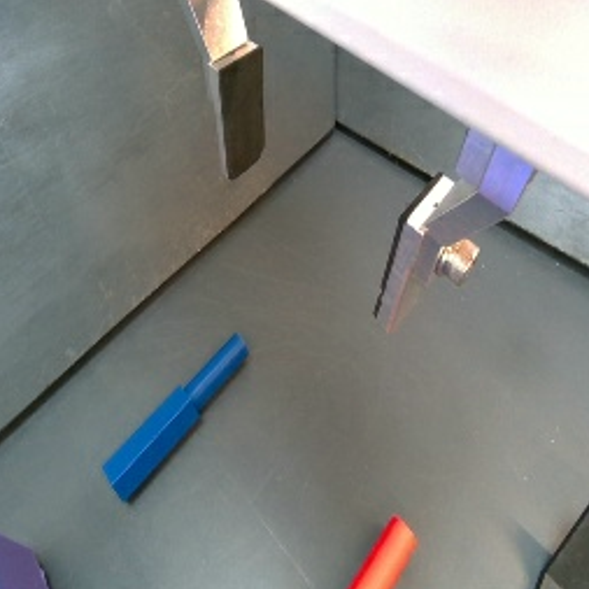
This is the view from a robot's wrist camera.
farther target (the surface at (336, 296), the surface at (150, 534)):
the surface at (336, 296)
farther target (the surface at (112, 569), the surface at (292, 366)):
the surface at (292, 366)
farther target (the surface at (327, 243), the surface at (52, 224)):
the surface at (327, 243)
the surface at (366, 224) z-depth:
0.319 meters
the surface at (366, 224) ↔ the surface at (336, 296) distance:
0.067 meters
